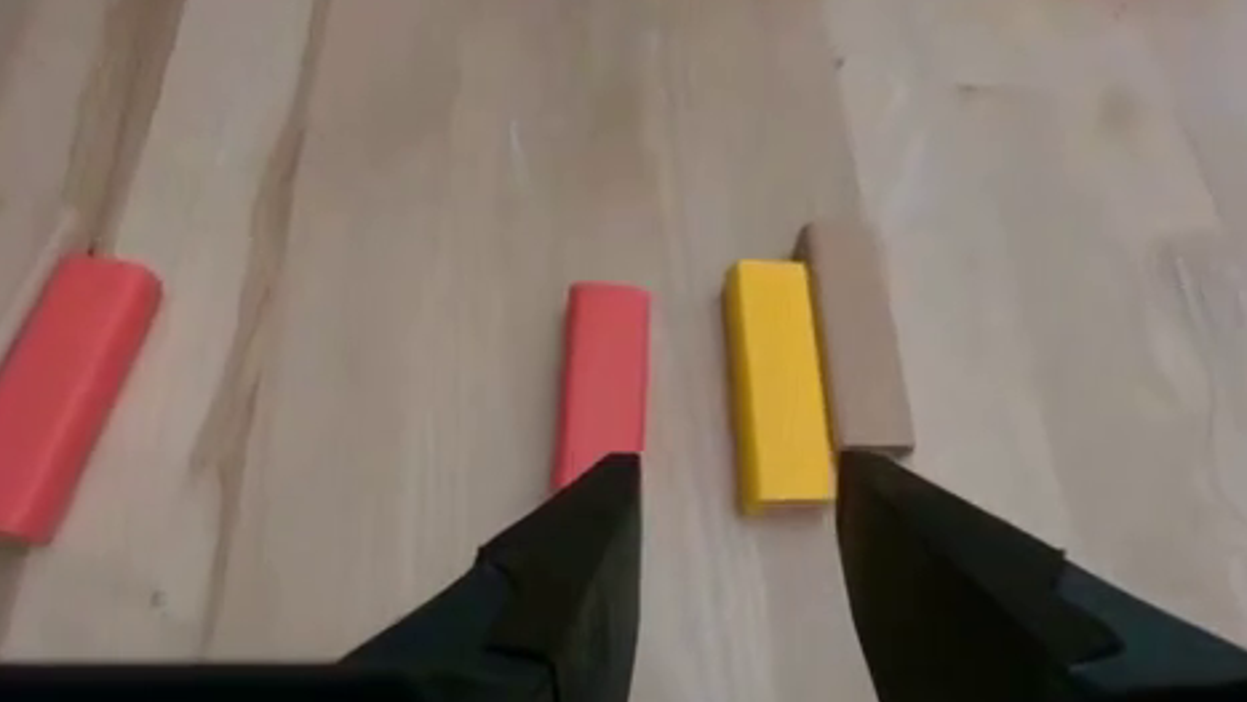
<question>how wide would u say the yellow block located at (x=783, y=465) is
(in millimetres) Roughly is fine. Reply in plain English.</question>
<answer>Looks like 25 mm.</answer>
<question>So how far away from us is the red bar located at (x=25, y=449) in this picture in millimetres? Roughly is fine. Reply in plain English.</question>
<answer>Depth: 209 mm.</answer>
